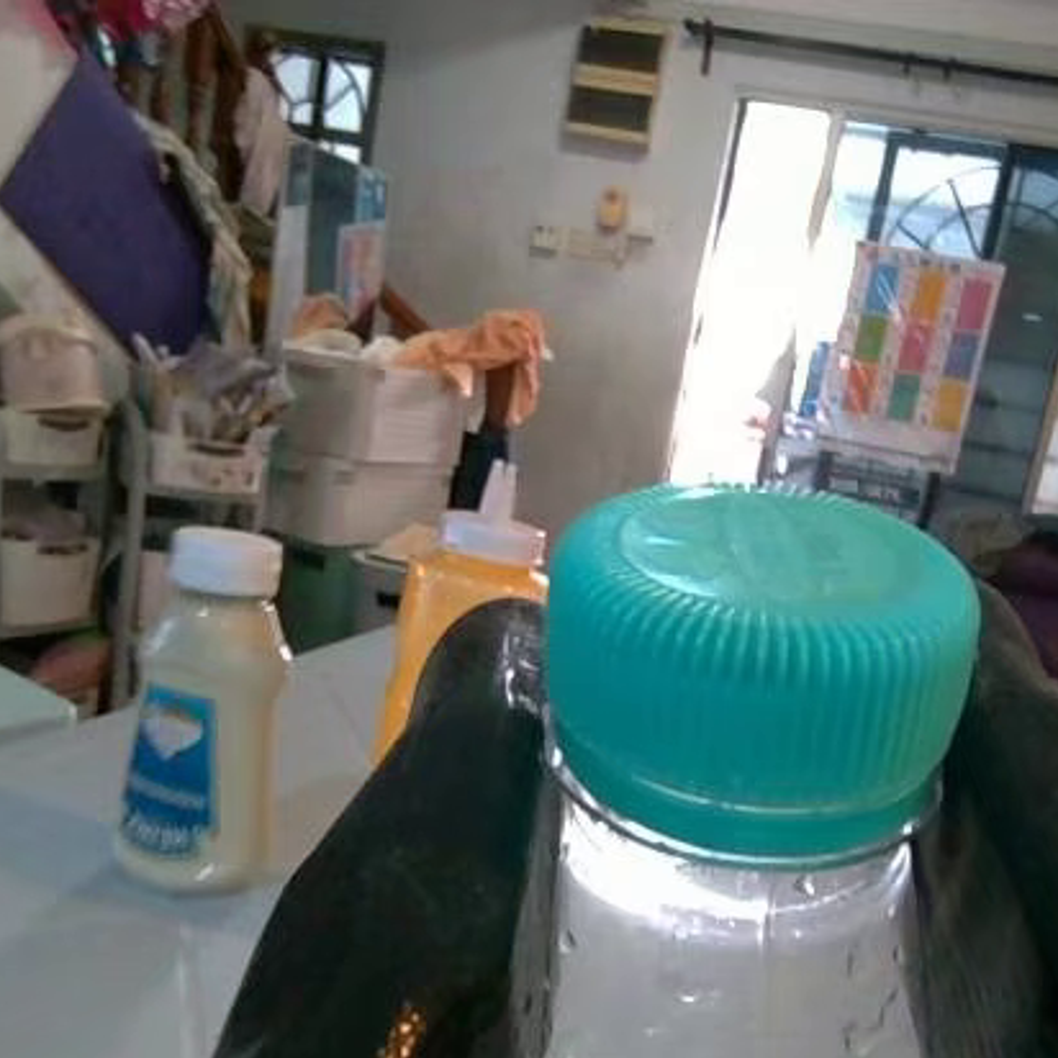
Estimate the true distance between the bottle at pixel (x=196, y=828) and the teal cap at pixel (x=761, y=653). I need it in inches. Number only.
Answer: 14.6
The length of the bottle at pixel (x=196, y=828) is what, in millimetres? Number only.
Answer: 133
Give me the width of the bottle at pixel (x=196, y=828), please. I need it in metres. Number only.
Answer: 0.048
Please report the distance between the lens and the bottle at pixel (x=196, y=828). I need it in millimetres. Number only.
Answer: 384
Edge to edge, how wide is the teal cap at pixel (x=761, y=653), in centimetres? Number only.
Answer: 2.8
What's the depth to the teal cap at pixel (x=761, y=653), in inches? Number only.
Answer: 2.5
